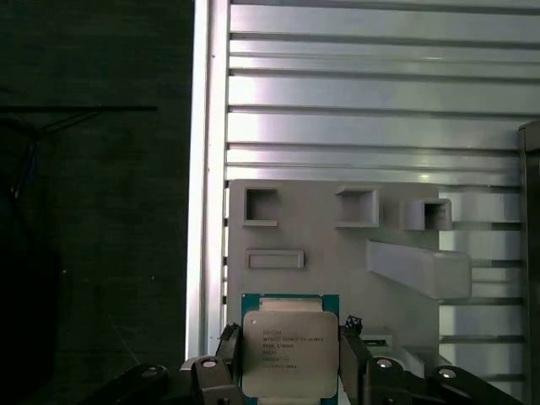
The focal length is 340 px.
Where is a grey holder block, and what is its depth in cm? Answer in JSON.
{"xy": [437, 273], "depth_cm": 20.4}
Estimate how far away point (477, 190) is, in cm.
35.6
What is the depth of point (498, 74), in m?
0.361
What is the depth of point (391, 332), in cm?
34.0
